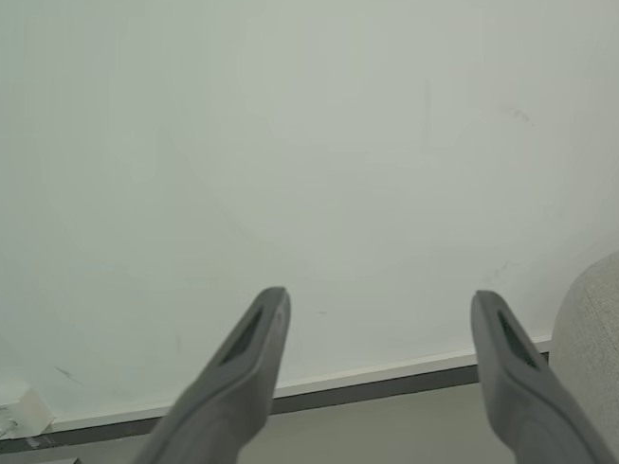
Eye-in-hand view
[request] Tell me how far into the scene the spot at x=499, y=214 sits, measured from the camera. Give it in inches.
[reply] Estimated at 24.6in.
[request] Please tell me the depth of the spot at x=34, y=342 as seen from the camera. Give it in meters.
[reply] Estimated at 0.934m.
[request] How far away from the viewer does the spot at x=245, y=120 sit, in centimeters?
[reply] Roughly 66.3cm.
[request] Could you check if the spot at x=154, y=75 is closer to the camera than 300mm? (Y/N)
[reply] N
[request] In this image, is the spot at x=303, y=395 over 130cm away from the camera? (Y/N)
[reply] N
